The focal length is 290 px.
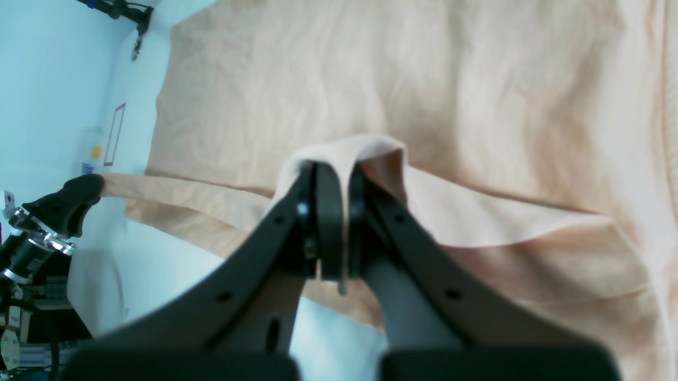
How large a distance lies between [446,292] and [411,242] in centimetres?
1.7

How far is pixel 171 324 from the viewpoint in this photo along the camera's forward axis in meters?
0.052

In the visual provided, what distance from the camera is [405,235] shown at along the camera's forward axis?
0.076 metres

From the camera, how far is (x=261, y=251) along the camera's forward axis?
7.2 cm

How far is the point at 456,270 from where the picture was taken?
0.065 meters

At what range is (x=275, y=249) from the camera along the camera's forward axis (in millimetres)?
72

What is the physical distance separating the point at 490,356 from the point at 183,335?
0.048m

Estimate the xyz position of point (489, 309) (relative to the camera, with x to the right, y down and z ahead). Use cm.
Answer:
(2.8, 2.2, 5.5)

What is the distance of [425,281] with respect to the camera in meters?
0.061

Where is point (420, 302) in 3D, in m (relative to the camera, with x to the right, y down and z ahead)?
(0.017, 0.024, 0.062)

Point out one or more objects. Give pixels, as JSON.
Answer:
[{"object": "fabric", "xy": [370, 80]}]

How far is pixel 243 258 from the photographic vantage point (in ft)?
0.229

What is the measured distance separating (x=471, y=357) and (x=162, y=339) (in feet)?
0.159

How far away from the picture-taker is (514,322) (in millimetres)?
52

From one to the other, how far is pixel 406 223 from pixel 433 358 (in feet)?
0.147
